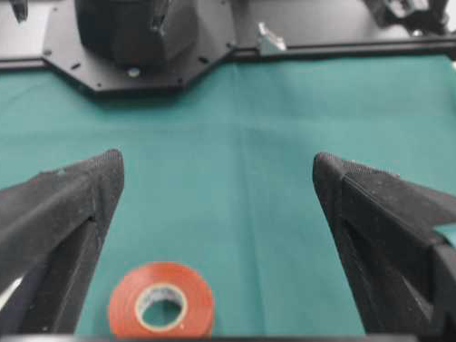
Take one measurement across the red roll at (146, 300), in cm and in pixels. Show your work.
True span ≈ 7.5 cm
Opposite edges: (110, 300), (212, 300)
Span in the image = 212 - 110 = 102 px
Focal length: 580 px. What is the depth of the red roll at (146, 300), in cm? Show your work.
Distance = focal length · true span / span in the image = 580 · 7.5 / 102 = 42.6 cm
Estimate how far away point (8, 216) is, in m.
0.107
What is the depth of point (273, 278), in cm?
45.9
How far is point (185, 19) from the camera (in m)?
0.607
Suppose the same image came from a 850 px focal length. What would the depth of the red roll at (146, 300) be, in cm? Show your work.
Distance = focal length · true span / span in the image = 850 · 7.5 / 102 = 62.5 cm
